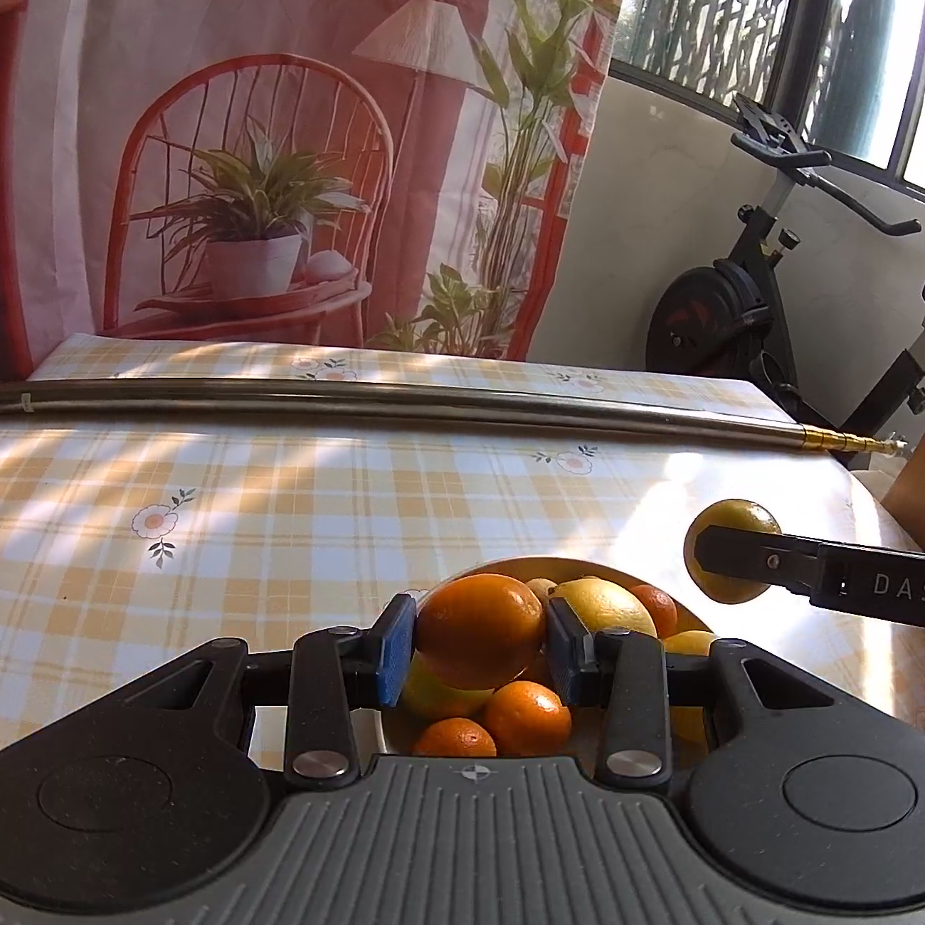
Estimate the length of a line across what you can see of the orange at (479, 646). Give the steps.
Physical size ≈ 3.2 cm
Opposite edges: (479, 574), (479, 689)
Apparent size = 689 - 574 = 115 px
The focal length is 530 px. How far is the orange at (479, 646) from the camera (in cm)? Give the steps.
Depth = focal length × physical size / apparent size = 530 × 3.2 / 115 = 14.7 cm
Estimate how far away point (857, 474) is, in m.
0.611
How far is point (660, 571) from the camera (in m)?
0.357
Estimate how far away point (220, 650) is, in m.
0.090
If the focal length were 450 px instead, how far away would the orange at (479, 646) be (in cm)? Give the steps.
Depth = focal length × physical size / apparent size = 450 × 3.2 / 115 = 12.5 cm
